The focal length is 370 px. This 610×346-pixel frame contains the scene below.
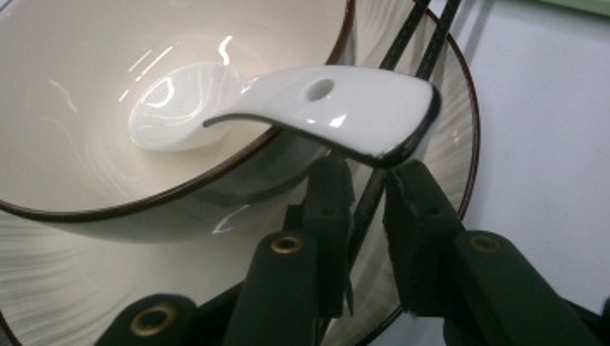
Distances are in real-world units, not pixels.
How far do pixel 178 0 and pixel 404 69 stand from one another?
92mm

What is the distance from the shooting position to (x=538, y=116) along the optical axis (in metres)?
0.14

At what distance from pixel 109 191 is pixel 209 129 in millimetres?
40

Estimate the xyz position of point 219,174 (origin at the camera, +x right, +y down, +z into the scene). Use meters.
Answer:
(-0.017, 0.000, 0.076)

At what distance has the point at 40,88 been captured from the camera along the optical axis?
0.13 metres

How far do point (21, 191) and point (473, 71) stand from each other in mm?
167

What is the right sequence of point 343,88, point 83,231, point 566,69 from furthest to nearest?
point 566,69, point 83,231, point 343,88

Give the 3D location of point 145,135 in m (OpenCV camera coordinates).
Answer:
(-0.059, -0.014, 0.143)

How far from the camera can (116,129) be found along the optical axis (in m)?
0.14

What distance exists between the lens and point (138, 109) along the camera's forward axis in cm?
14.7

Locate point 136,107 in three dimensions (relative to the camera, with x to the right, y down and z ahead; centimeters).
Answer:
(-6.5, -2.6, 14.8)

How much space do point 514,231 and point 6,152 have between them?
0.528ft

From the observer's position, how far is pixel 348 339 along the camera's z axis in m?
0.10

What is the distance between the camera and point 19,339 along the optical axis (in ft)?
0.39

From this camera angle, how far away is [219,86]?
0.14 meters

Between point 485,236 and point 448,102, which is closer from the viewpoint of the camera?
point 485,236

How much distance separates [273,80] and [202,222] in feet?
0.12

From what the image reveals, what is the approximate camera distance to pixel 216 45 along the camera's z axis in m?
0.15

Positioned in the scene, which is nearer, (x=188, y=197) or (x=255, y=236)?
(x=188, y=197)

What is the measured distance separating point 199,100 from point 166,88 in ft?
0.05

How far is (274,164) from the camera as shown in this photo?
3.34 inches

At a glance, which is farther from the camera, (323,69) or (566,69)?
(566,69)

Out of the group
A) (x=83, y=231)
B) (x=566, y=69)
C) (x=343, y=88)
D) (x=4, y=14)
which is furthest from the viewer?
(x=566, y=69)
